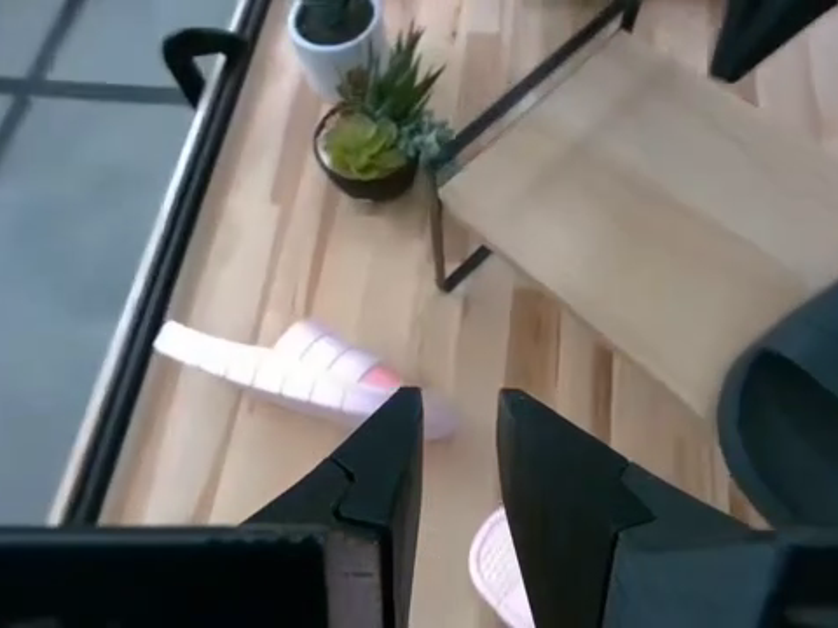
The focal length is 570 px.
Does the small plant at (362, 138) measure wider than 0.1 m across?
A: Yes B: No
B: No
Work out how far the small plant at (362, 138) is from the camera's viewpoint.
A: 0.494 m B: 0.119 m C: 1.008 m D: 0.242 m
A: 0.494 m
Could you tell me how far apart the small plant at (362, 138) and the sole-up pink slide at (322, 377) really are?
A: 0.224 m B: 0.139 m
A: 0.224 m
